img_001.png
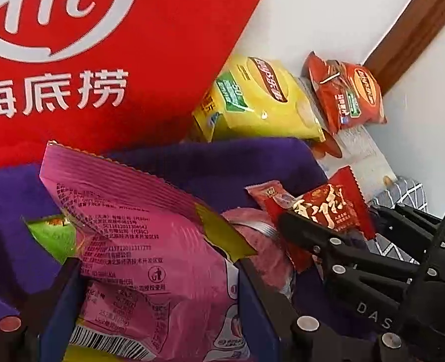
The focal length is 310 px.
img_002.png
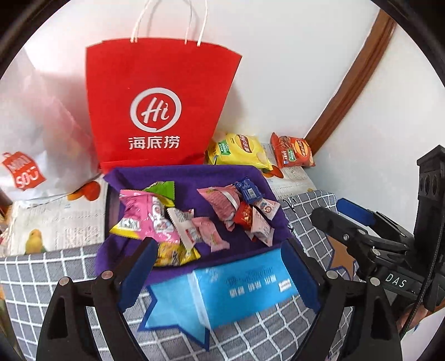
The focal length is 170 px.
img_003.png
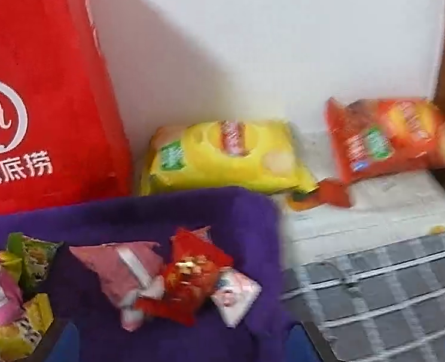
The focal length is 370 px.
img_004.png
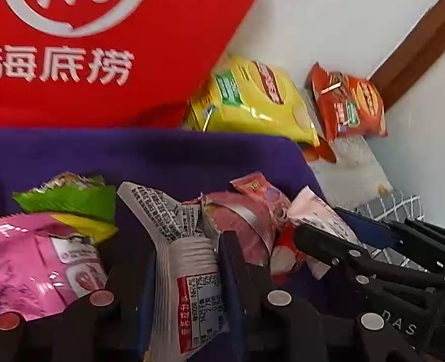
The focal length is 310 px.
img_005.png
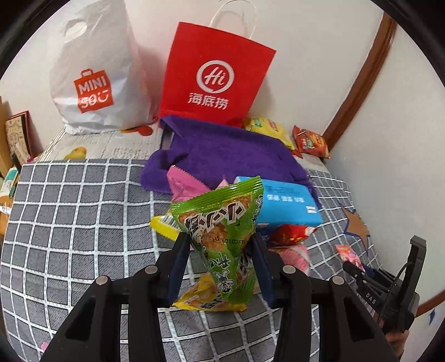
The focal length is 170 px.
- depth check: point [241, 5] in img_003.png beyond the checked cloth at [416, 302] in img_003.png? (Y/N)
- Y
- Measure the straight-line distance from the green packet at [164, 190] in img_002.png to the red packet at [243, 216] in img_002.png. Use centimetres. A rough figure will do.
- I get 15 cm.
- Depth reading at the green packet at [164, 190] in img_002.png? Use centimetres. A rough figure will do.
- Roughly 27 cm from the viewpoint.
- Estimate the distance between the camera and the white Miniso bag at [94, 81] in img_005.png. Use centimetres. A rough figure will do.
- The depth is 22 cm.
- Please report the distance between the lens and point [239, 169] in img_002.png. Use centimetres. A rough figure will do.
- Close to 40 cm.
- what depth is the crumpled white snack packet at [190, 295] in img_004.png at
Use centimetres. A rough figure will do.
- Close to 10 cm.
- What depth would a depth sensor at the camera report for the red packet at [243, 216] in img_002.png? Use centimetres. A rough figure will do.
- I'd say 31 cm.
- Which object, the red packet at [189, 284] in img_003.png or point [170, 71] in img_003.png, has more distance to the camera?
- It's point [170, 71] in img_003.png.
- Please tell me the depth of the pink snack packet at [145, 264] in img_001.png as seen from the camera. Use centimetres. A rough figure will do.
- I'd estimate 10 cm.
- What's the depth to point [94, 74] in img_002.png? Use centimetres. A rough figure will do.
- 14 cm from the camera.
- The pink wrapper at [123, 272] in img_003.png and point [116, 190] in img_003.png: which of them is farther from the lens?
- Looks like point [116, 190] in img_003.png.
